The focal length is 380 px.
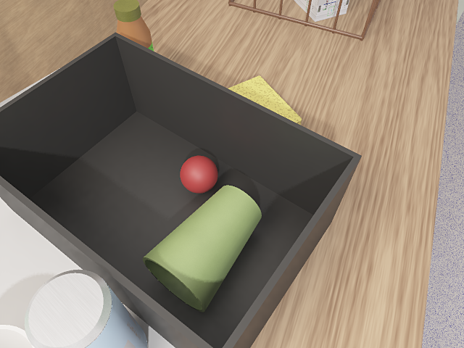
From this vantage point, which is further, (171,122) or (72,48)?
(72,48)

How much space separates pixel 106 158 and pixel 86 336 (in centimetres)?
27.8

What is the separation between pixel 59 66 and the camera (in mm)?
980

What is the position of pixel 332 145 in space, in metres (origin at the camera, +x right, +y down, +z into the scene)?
(0.088, -0.025, 0.328)

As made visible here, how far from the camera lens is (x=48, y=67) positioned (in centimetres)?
94.4

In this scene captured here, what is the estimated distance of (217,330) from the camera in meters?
0.349

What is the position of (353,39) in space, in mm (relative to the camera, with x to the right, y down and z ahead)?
(199, -220, 615)

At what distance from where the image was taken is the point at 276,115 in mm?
349

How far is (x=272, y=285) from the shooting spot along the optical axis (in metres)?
0.256

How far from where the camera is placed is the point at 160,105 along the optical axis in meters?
0.463

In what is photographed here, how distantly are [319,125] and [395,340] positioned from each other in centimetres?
27.1

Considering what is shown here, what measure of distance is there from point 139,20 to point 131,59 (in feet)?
0.192

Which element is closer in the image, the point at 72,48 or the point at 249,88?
the point at 249,88

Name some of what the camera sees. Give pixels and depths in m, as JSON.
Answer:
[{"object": "cup", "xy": [204, 247], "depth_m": 0.325}]

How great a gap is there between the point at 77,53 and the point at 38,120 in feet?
2.382

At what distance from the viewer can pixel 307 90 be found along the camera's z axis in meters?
0.543

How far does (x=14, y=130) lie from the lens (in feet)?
1.222

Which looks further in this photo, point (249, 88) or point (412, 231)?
point (249, 88)
